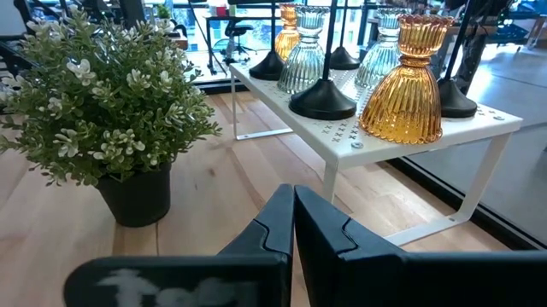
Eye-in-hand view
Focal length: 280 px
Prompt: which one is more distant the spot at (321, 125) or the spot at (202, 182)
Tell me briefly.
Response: The spot at (202, 182), it's more distant.

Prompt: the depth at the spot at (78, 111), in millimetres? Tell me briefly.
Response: Looks like 218 millimeters.

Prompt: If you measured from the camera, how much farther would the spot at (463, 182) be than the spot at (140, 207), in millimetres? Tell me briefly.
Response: About 78 millimeters further away.

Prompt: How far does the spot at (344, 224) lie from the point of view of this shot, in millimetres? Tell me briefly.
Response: The spot at (344, 224) sits about 72 millimeters away.

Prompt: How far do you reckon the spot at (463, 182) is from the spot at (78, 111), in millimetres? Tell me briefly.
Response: I'd say 461 millimeters.

